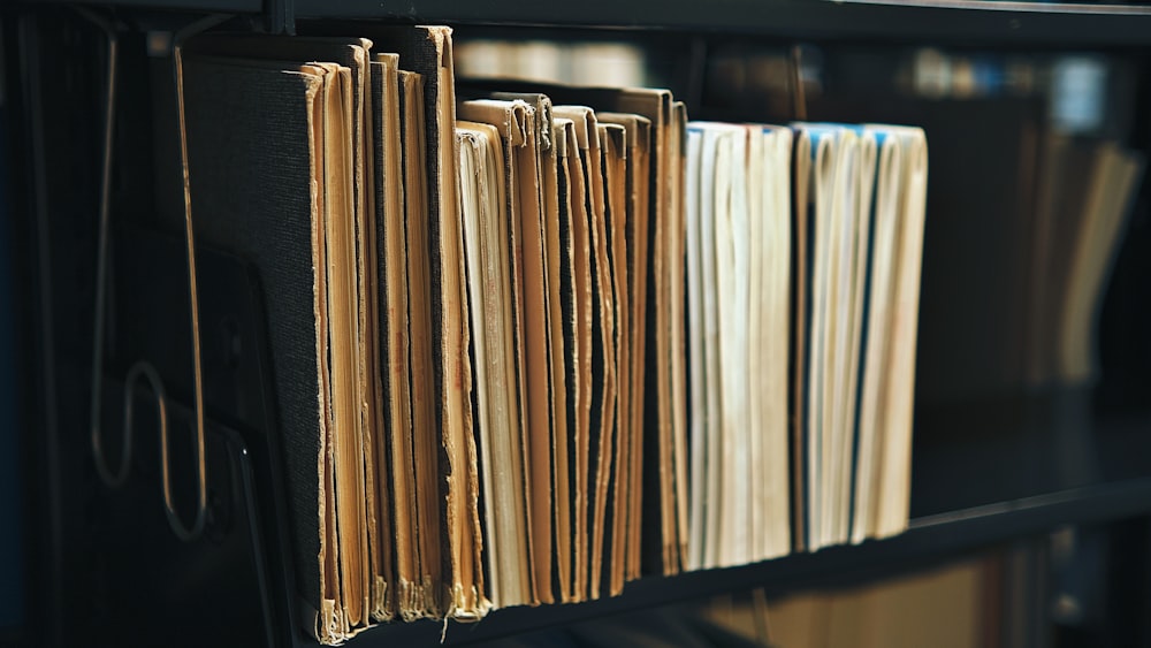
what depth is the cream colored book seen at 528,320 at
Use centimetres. ~74.8 cm
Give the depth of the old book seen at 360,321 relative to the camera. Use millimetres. ~712 mm
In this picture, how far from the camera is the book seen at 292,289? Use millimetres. ~705 mm
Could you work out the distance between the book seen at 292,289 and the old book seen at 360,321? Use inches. ~1.2 in
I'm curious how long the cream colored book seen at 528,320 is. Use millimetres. ~220 mm
